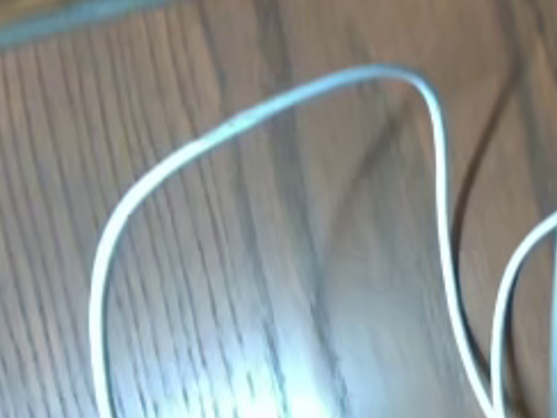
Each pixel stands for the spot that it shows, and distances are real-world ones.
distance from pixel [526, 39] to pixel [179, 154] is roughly 4.2 inches
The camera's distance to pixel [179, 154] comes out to 9.1 inches.
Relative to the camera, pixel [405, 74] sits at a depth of 8.2 inches.
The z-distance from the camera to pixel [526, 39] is 7.8 inches.
